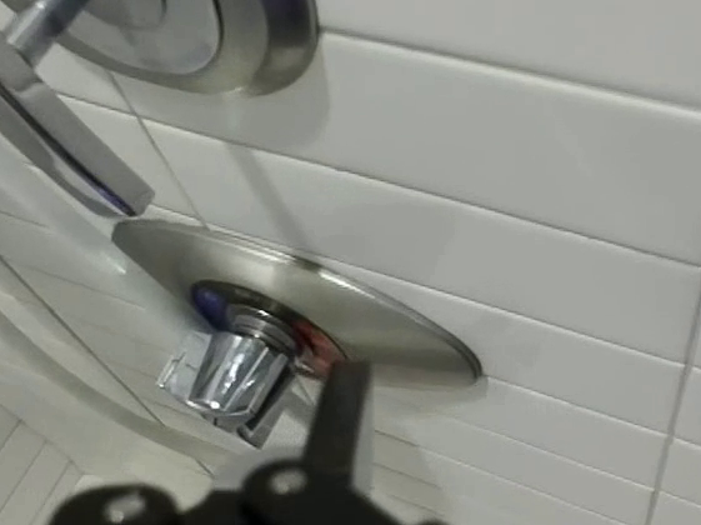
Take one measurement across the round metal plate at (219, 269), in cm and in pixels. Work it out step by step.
Physical size ≈ 18.9 cm
Edges: (116, 227), (459, 386)
Apparent size = √((459 − 116)² + (386 − 227)²) = 378 px
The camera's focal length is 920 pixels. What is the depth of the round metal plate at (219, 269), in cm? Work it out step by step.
Distance from the camera = focal length × physical size ÷ apparent size = 920 × 18.9 ÷ 378 = 46.0 cm
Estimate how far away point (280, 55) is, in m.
0.28
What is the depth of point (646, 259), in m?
0.31
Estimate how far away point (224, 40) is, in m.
0.28
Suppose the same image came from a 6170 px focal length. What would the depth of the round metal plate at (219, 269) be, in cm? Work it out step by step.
Distance from the camera = focal length × physical size ÷ apparent size = 6170 × 18.9 ÷ 378 = 308.5 cm
